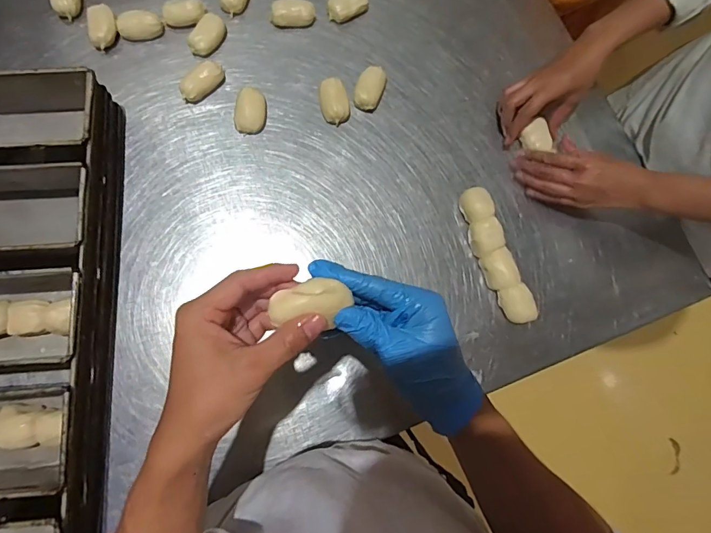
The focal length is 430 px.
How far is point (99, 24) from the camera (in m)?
0.602
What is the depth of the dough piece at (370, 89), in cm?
62.5
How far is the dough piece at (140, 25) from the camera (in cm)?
62.4
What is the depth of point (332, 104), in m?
0.599
